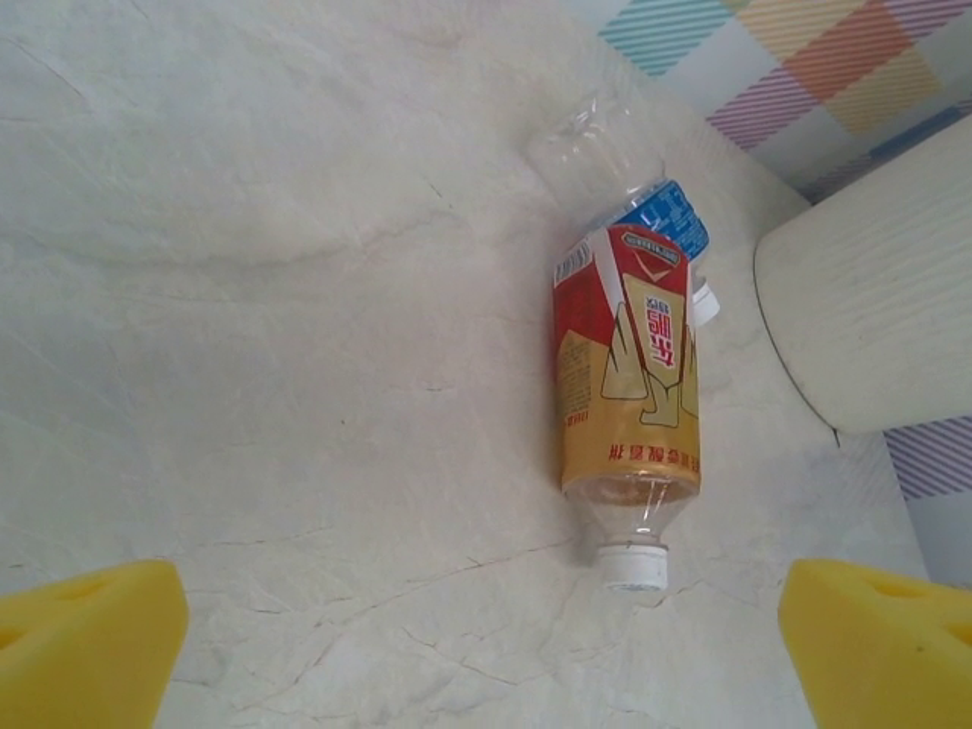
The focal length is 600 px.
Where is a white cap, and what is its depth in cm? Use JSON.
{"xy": [632, 568], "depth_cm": 25.7}
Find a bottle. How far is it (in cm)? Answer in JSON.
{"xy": [596, 160], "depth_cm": 35.8}
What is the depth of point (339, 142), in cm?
28.9
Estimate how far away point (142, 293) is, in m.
0.207
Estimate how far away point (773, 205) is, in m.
0.667
